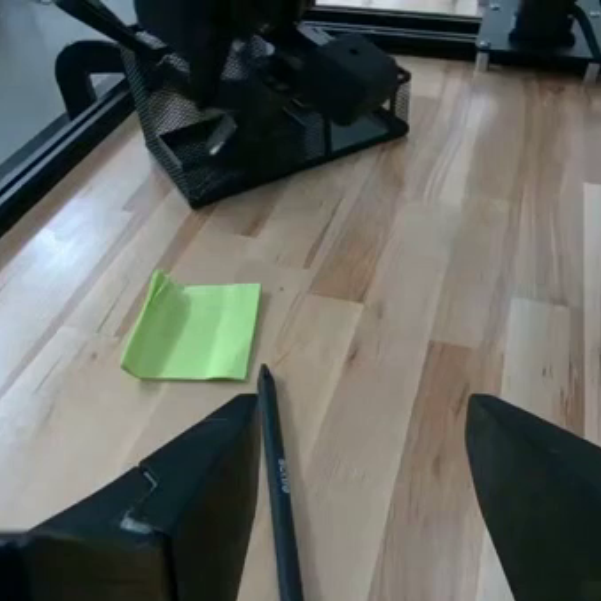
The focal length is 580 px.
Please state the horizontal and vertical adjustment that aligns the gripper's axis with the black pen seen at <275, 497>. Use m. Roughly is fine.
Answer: left: 0.03, down: 0.12
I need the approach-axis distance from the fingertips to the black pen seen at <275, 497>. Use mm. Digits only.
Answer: 133
